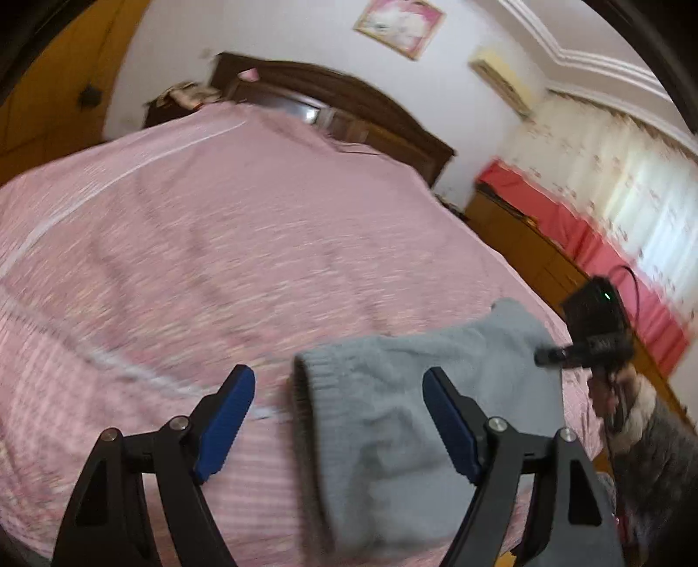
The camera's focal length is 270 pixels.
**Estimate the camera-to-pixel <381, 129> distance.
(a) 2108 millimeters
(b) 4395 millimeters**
(a)

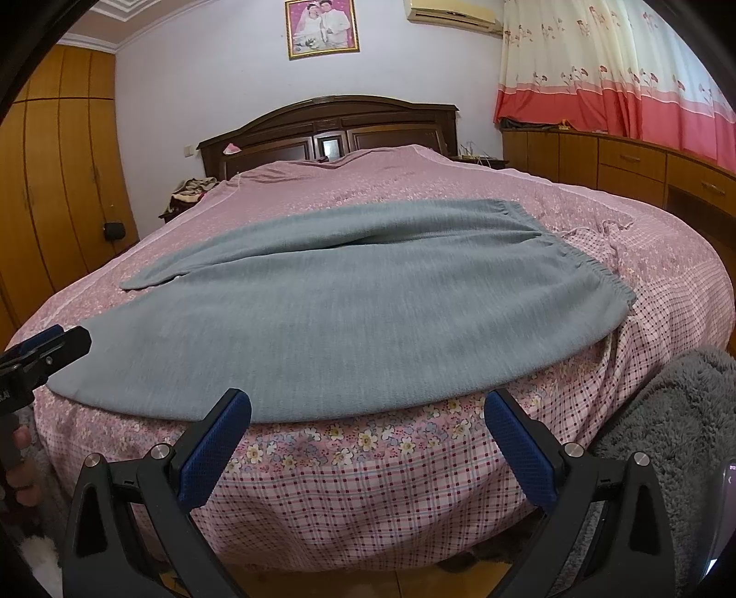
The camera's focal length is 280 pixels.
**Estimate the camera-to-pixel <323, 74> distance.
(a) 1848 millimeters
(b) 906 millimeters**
(a)

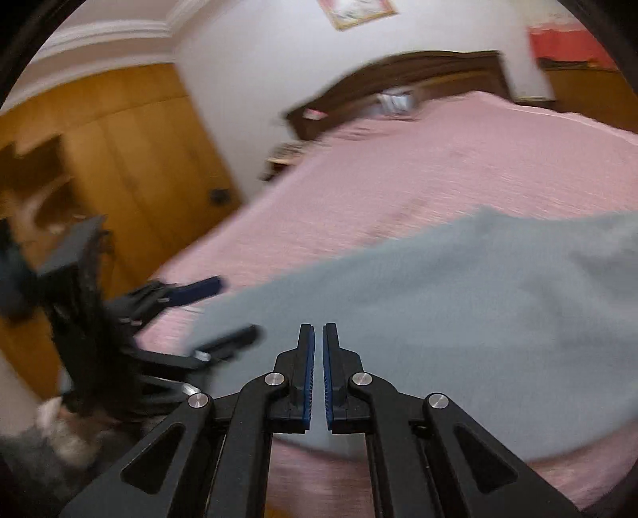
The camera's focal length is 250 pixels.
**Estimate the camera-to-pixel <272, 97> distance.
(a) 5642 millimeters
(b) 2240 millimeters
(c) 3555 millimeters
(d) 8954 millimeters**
(b)

